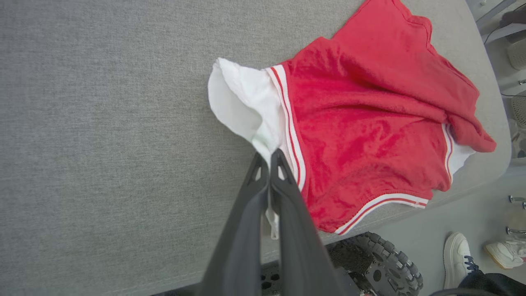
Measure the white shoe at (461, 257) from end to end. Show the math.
Physical span ≈ 17.0 cm
Opposite edges: (461, 233), (461, 281)
Span in the image = 281 - 233 = 48 px
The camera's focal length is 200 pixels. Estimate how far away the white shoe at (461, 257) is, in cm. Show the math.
Depth = focal length · physical span / span in the image = 200 · 17.0 / 48 = 70.8 cm
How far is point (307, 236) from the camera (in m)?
0.061
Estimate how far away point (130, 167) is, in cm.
15.2
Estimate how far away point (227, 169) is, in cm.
17.8
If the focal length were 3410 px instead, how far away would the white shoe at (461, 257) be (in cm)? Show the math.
Depth = focal length · physical span / span in the image = 3410 · 17.0 / 48 = 1207.7 cm
